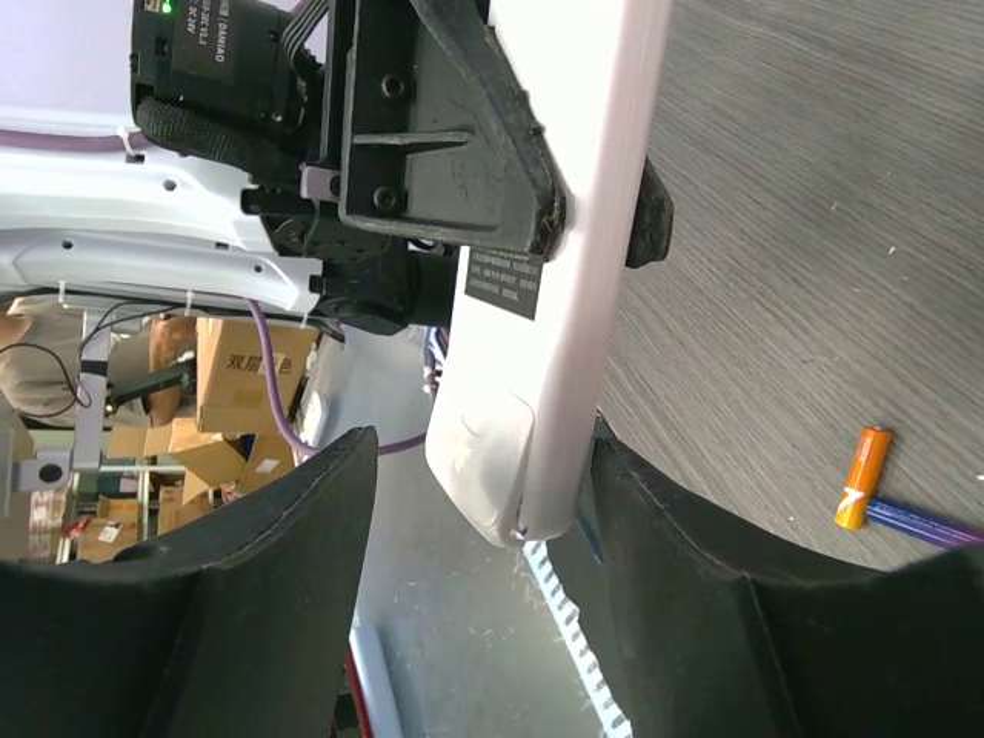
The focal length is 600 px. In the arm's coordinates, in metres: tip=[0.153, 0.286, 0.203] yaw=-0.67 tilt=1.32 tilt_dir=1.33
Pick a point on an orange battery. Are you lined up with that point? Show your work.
Orange battery: at (877, 438)
Where the gripper would land if it went straight down: (483, 441)
Error right in the picture ≈ 0.006 m
Error up in the picture ≈ 0.010 m
Picture right, in the arm's axes = (cos(yaw), sin(yaw)) = (cos(-0.67), sin(-0.67)) = (0.784, -0.621)
Picture up, in the arm's axes = (-sin(yaw), cos(yaw)) = (0.621, 0.784)
Move = error right · picture right + error up · picture up = 0.006 · (0.784, -0.621) + 0.010 · (0.621, 0.784) = (0.011, 0.004) m
Target = tip + move = (0.153, 0.286) + (0.011, 0.004) = (0.164, 0.290) m
Distance to move = √(0.011² + 0.004²) = 0.012 m
Lined up (within 0.02 m)? 0.012 < 0.02, so yes
